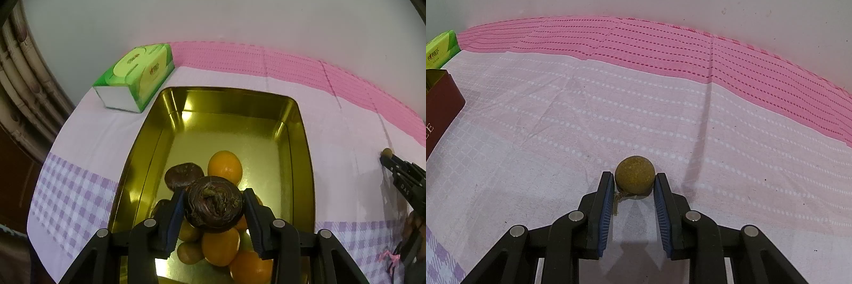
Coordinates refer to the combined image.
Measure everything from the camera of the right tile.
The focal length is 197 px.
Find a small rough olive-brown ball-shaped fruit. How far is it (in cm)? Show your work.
Location: (634, 176)
Edge pixels: (614, 175), (655, 175)
Size in pixels = 655 - 614 = 41 px
Physical size: about 2.4 cm
Depth = focal length * physical size / size in pixels = 197 * 2.4 / 41 = 11.5 cm
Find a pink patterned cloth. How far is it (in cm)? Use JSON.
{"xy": [665, 117], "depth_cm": 16.5}
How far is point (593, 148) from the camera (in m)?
0.14
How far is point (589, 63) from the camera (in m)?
0.22
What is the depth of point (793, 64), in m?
0.24
